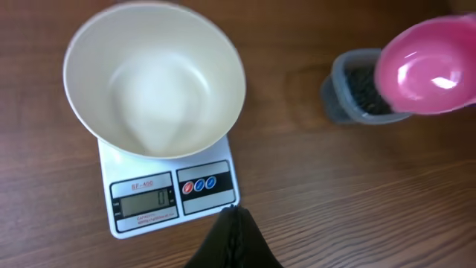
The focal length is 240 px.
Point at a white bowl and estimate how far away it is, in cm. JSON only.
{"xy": [154, 80], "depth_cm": 29.3}
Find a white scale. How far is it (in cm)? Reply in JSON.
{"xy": [162, 193], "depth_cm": 28.2}
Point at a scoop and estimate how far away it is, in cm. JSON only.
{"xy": [425, 70], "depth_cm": 19.4}
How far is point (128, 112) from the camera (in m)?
0.276
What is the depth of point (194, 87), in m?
0.305
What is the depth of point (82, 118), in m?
0.200
